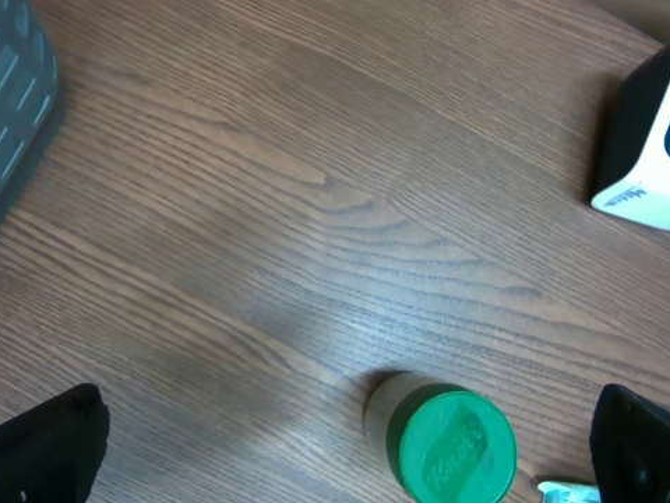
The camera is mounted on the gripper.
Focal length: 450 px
> Between the spot at pixel (602, 375) and the spot at pixel (595, 340), what's the distance (centimeters)? A rough figure will do. Digits only.
3
> Guess how far the spot at pixel (123, 355) is from the lens. Measure in centimeters. A rough figure will do. Digits only.
30
> What's the depth to the spot at pixel (309, 143) (centimeters)? A rough figure will do. Digits only.
34
> Between the spot at pixel (644, 45) and the spot at pixel (6, 224), which is nearer the lens?
spot at pixel (6, 224)
